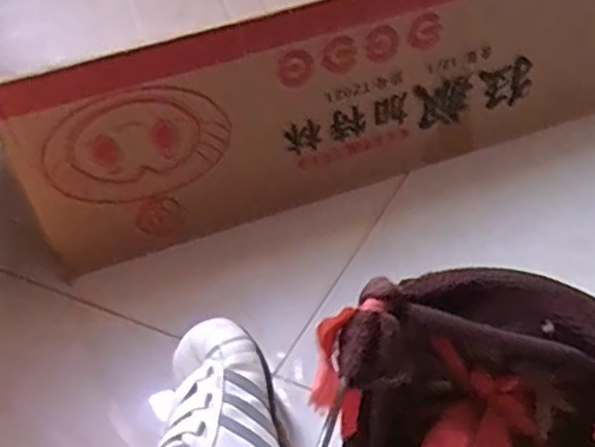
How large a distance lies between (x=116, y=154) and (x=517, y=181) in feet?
1.600

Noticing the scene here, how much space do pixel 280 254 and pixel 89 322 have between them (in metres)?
0.240

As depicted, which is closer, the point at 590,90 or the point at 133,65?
the point at 133,65

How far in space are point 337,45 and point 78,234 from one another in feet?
1.282

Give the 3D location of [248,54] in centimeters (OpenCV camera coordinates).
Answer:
(-5.1, -17.7, 76.7)

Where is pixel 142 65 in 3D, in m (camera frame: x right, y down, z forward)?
(-0.158, -0.161, 0.747)

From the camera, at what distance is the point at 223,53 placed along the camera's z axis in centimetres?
76.0

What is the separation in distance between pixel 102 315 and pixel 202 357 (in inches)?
10.32

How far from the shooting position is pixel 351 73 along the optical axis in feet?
2.699

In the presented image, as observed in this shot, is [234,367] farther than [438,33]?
No

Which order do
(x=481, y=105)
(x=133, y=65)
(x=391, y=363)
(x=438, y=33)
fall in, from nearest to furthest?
1. (x=391, y=363)
2. (x=133, y=65)
3. (x=438, y=33)
4. (x=481, y=105)

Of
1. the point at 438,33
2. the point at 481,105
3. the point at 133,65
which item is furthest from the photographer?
the point at 481,105

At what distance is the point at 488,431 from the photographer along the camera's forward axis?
0.564m

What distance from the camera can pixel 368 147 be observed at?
0.899 metres

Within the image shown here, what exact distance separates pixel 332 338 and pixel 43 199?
19.52 inches

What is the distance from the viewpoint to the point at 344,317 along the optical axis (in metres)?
0.495

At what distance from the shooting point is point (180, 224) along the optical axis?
0.921m

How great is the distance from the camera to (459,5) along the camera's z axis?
81.4 centimetres

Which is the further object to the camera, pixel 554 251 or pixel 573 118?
pixel 573 118

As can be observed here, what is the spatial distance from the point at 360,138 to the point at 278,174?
11.0 centimetres

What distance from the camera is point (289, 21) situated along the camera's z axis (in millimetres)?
763

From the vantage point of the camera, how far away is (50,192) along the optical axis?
0.846 m

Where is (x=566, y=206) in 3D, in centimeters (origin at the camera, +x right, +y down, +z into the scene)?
(32.4, -2.1, 86.4)
